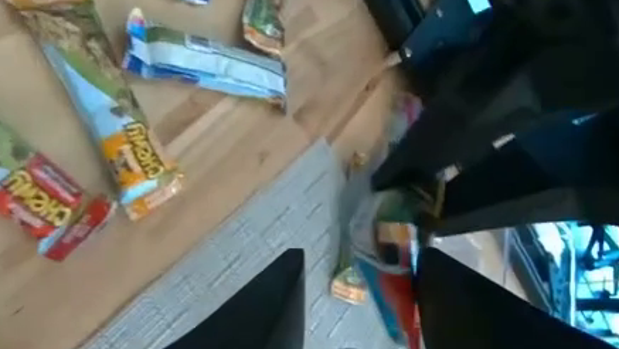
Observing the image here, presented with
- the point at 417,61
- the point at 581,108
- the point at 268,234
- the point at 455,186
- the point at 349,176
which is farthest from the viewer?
the point at 417,61

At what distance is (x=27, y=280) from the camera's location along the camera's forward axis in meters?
0.223

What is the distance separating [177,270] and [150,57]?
0.130 meters

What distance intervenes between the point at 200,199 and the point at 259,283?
8.78 inches

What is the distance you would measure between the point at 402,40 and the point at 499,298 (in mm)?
447

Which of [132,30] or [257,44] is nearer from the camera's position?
[132,30]

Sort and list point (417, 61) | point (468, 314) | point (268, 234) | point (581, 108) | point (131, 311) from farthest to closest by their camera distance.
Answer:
point (417, 61), point (268, 234), point (131, 311), point (581, 108), point (468, 314)

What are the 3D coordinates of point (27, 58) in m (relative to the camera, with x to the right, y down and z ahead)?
(-0.147, -0.060, 0.243)

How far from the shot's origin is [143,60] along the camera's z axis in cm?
27.7

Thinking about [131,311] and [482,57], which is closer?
[482,57]

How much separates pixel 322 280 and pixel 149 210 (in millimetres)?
150

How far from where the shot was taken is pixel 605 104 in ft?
0.427

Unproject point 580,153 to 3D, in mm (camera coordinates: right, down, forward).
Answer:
(86, -6, 144)

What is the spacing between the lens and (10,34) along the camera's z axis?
0.239 meters

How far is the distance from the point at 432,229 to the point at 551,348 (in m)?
0.092

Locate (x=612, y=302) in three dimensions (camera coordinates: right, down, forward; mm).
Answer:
(2066, 874, 3052)

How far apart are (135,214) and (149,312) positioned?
0.056 m

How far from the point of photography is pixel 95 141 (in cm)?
25.4

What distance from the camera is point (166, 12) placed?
1.015 feet

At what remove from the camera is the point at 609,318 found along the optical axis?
10.810 feet

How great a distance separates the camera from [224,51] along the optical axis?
0.317 m

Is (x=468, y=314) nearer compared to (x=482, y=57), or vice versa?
(x=468, y=314)

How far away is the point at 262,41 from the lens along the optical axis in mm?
355
